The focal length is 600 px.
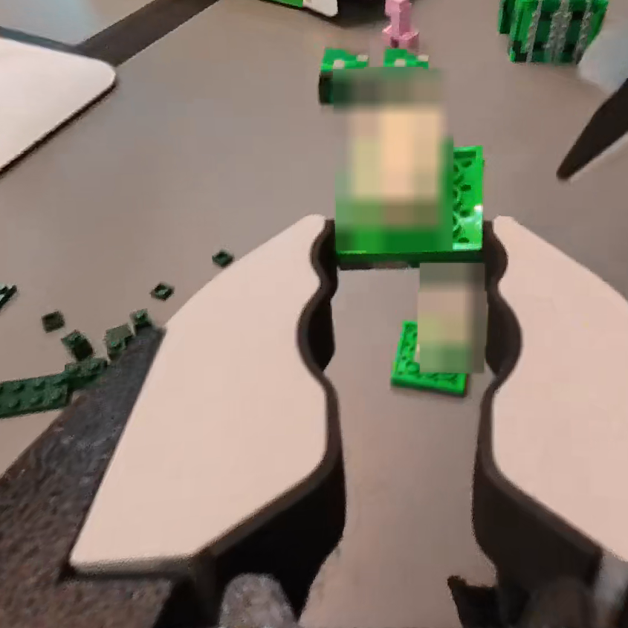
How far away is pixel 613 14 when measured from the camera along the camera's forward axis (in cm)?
47.6

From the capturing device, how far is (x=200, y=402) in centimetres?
8.5

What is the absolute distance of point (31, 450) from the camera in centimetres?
8.2

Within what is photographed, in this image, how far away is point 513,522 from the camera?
0.229 ft

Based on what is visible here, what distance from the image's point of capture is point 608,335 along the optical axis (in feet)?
0.29
